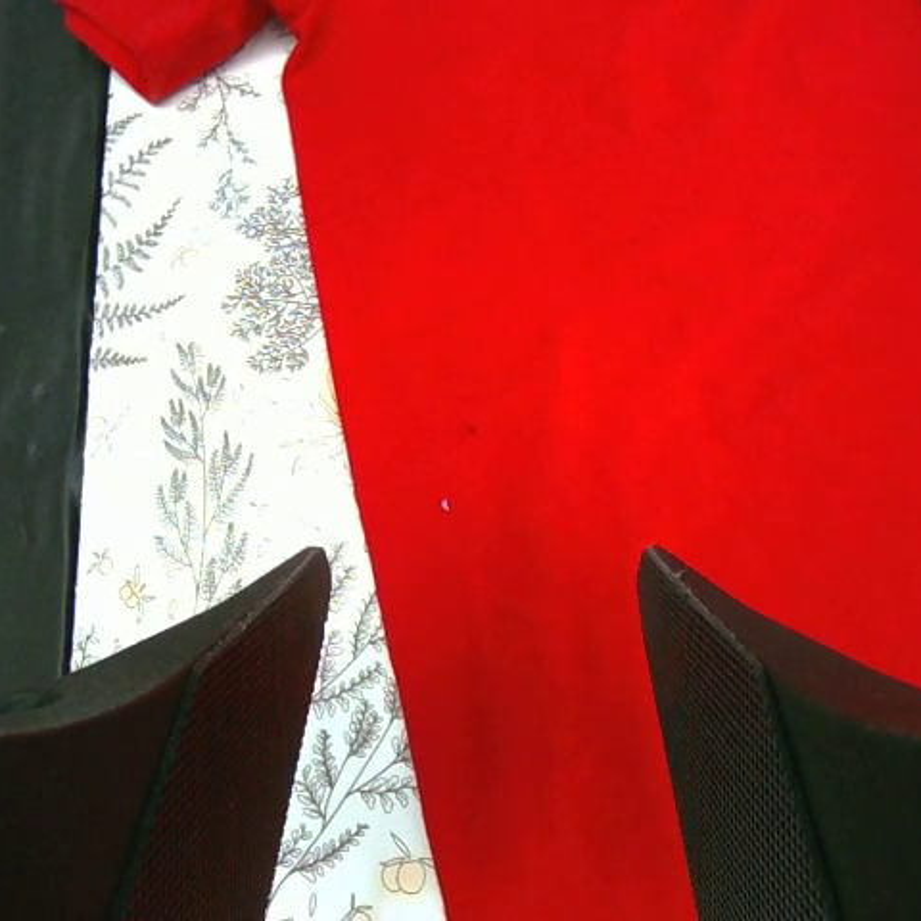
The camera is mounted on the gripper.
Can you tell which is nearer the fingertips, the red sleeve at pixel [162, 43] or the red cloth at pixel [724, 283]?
red cloth

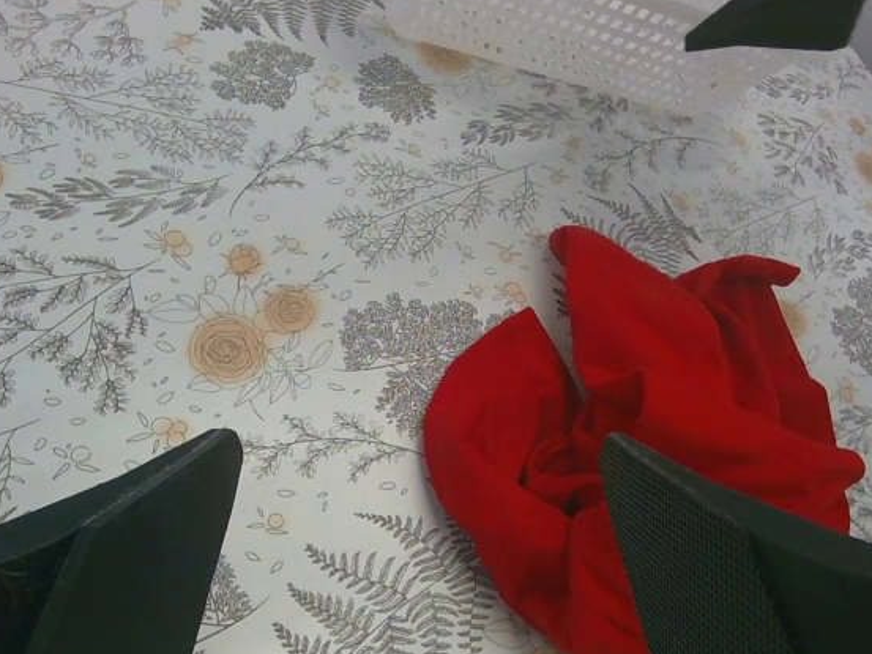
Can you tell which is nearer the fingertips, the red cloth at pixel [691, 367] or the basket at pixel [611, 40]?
red cloth

